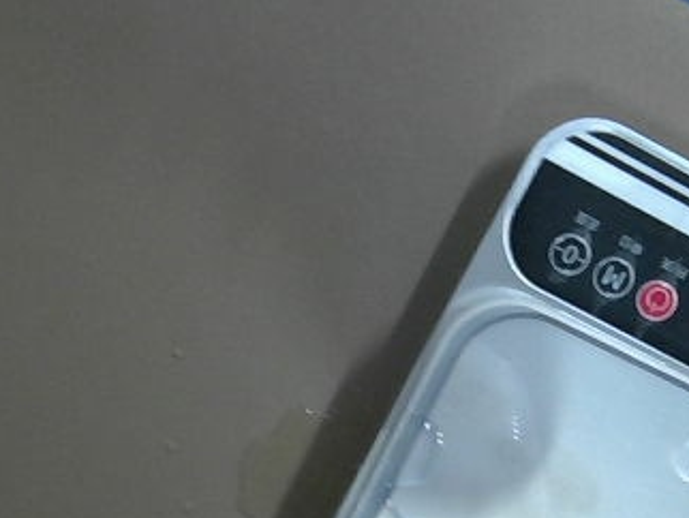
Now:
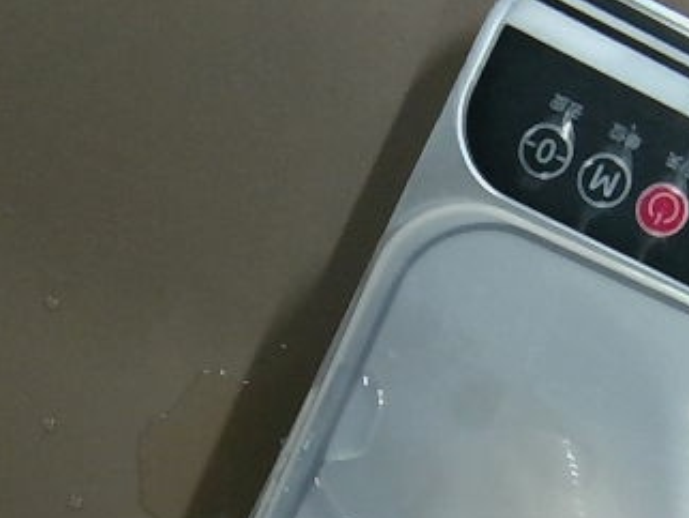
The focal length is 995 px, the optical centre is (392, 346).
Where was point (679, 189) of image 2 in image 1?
[670, 285]
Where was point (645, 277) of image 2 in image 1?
[641, 353]
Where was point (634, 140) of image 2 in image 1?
[637, 247]
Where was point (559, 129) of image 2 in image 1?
[581, 238]
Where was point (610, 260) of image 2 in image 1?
[616, 339]
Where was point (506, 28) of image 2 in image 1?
[543, 162]
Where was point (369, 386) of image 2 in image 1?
[430, 430]
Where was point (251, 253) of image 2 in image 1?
[335, 318]
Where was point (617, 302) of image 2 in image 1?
[620, 374]
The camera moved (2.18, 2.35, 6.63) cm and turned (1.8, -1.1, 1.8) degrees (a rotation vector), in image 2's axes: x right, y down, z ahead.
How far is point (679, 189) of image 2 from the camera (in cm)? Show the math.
In image 1: (670, 285)
Lens distortion: small
Corrected for the turn = (670, 285) rotated by (-1.8, 1.1, -1.8) degrees = (689, 307)
Shift in y = 307 - 189 = 118 px
Pixels from centre = 307 - 346 = -39 px
Depth = (focal length · move down - pixels from centre · move ahead) / shift = (995 · 2.35 - (-39) · 6.63) / 118 = (2338.25 - (-258.57)) / 118 = 2596.82 / 118 = 22.0 cm
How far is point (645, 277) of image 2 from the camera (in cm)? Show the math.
In image 1: (641, 353)
Lens distortion: small
Corrected for the turn = (641, 353) rotated by (-1.8, 1.1, -1.8) degrees = (662, 376)
Shift in y = 376 - 277 = 99 px
Pixels from centre = 376 - 346 = 30 px
Depth = (focal length · move down - pixels from centre · move ahead) / shift = (995 · 2.35 - 30 · 6.63) / 99 = (2338.25 - 198.9) / 99 = 2139.35 / 99 = 21.6 cm
